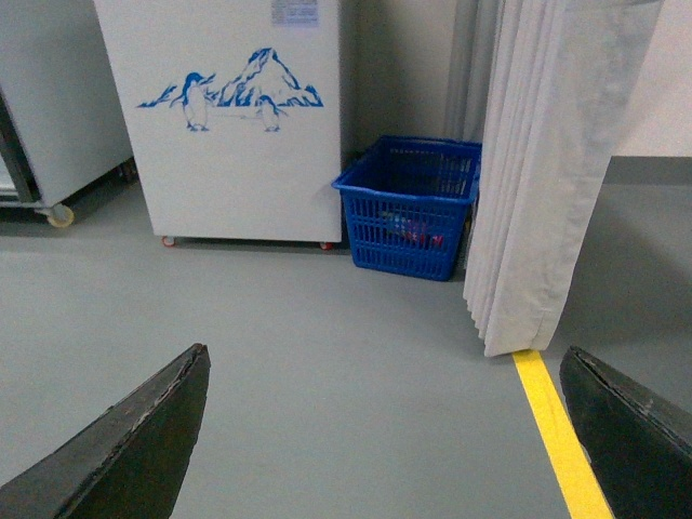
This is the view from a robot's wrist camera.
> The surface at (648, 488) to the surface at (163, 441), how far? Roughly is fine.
roughly 9 cm
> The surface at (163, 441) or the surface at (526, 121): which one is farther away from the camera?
the surface at (526, 121)
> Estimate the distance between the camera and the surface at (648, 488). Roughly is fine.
roughly 8 cm
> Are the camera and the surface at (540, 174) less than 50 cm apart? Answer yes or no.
no
